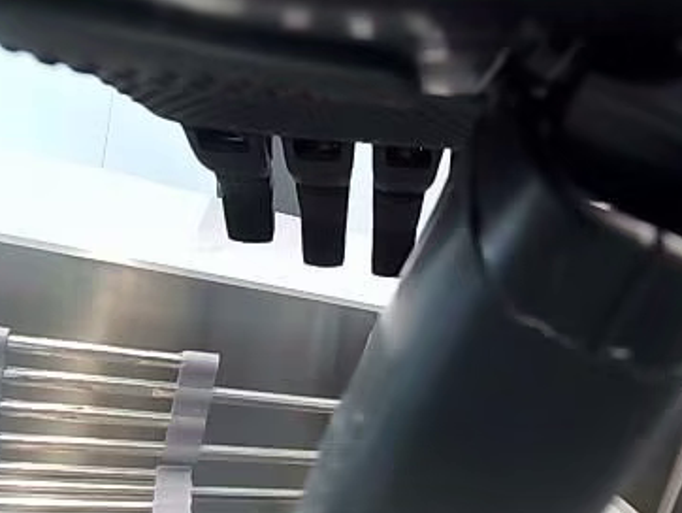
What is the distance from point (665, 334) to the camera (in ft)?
0.185

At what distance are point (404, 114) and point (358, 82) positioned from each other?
14 millimetres

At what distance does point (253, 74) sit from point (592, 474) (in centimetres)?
6.2

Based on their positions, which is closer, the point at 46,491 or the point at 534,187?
the point at 534,187

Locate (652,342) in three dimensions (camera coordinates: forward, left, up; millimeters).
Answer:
(57, -33, -9)

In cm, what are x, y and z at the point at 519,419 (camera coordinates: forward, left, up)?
(6.3, -2.0, -1.9)

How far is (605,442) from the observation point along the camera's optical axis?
63 mm

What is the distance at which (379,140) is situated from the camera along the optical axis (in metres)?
0.092

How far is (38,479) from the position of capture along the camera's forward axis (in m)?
0.262

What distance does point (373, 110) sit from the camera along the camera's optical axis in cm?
8.0

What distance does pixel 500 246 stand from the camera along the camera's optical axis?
0.058 m

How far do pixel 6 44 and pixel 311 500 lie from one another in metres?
0.070

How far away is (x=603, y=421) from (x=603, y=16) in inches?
1.69

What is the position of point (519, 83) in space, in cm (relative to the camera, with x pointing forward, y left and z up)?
(5.9, -1.9, 1.8)

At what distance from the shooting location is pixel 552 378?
60mm

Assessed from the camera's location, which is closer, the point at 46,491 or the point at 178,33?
the point at 178,33

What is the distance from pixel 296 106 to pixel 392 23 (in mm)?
27

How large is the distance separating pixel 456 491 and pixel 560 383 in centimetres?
2.0

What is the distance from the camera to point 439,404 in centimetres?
6.5

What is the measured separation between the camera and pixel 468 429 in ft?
0.213
